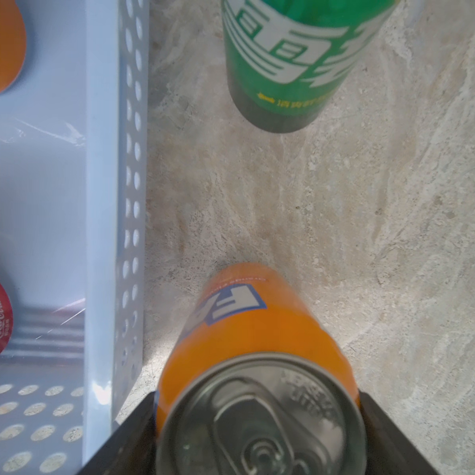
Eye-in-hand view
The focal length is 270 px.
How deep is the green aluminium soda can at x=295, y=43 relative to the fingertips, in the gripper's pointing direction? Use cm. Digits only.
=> 4.2
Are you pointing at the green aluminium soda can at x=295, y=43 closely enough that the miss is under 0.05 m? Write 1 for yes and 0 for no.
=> 0
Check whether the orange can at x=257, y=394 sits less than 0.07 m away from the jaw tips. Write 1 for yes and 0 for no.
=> 1
